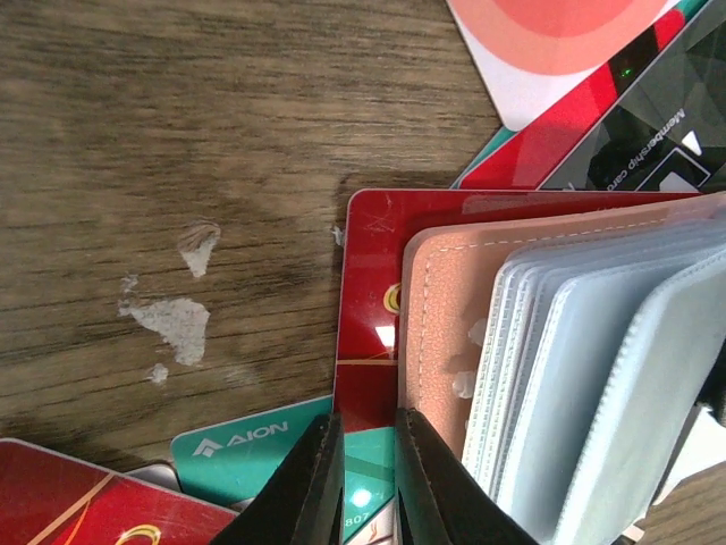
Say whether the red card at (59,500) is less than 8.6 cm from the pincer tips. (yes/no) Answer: yes
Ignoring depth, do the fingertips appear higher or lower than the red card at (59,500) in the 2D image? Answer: higher
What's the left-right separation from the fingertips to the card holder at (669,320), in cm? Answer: right 5.8 cm
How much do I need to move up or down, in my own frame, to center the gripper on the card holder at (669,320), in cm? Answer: up 2.8 cm
